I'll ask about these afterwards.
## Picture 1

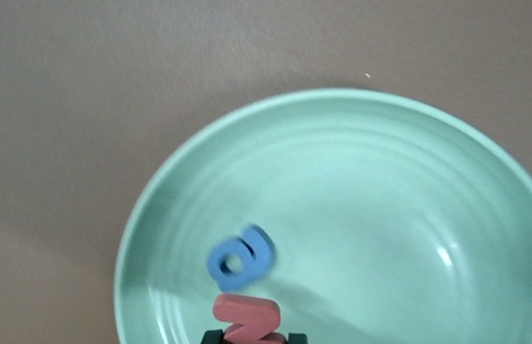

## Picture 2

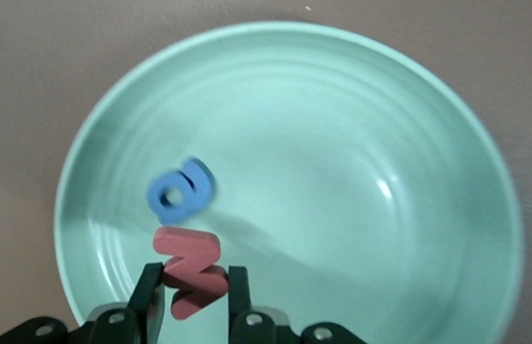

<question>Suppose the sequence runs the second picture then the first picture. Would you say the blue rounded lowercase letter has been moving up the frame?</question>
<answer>no</answer>
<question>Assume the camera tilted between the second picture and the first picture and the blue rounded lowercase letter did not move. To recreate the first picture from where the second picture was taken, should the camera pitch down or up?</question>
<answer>up</answer>
